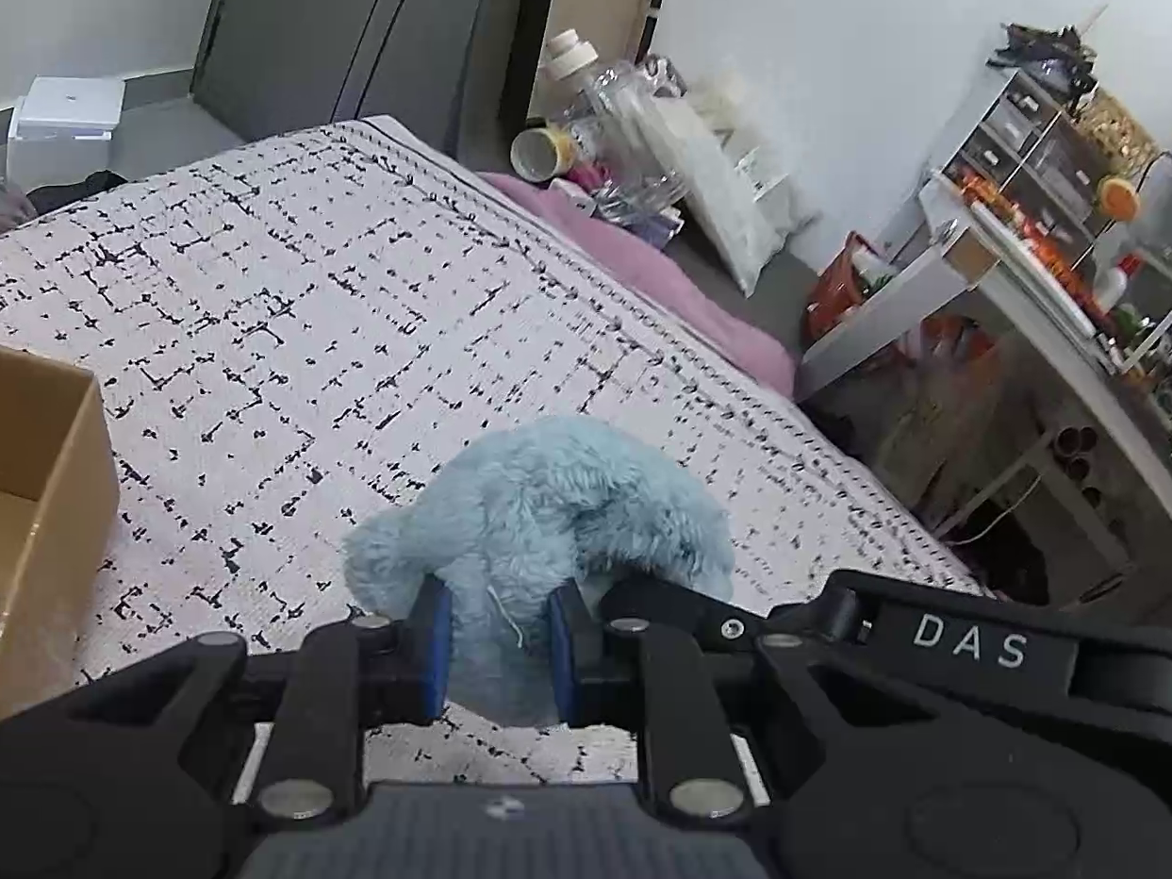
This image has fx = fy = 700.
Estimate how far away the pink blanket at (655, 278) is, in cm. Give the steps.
Physical span ≈ 32.2 cm
Edges: (522, 181), (793, 378)
Apparent span = √((793 - 522)² + (378 - 181)²) = 335 px
Distance from the camera = focal length · physical span / apparent span = 700 · 32.2 / 335 = 67.3 cm
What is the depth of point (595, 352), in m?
0.495
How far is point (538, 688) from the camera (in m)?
0.136
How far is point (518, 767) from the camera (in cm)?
27.1
